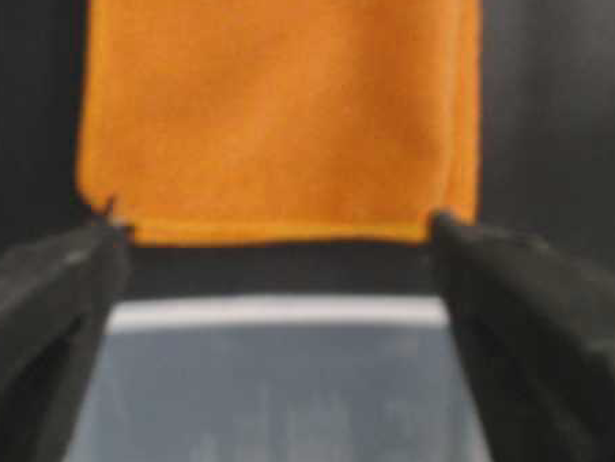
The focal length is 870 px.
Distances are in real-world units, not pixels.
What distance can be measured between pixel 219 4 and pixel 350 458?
190 mm

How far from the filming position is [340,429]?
1.171ft

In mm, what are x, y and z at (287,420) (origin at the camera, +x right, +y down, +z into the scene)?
(-8, 77, 358)

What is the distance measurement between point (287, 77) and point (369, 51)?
0.033 m

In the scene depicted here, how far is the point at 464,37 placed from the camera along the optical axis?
1.134 ft

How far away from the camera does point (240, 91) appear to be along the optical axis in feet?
1.113

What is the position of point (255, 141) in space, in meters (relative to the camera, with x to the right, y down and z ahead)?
(-0.021, -0.035, 0.341)

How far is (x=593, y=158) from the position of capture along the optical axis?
356mm

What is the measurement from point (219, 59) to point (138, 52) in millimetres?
33

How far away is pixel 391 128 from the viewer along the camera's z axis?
13.28 inches

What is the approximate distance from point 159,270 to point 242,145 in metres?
0.065

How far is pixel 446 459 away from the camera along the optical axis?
0.355 metres

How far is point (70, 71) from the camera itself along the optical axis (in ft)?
1.187

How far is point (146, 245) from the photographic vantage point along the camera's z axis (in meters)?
0.362

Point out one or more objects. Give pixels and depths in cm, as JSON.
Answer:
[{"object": "tub", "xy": [280, 314], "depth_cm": 28.4}, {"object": "towel", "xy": [280, 53], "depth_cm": 33.8}]
